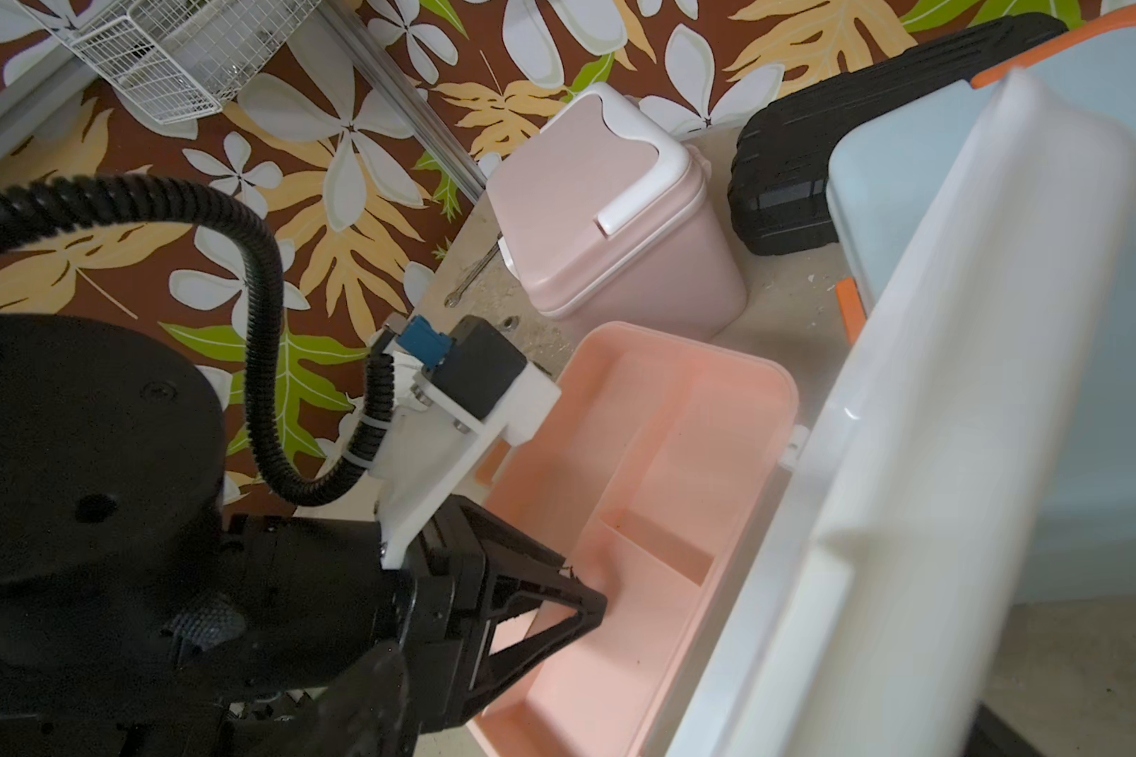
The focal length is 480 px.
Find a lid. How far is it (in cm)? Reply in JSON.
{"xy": [573, 191], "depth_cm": 37.6}
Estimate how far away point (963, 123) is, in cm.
22.7
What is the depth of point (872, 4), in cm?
47.8
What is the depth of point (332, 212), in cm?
72.4
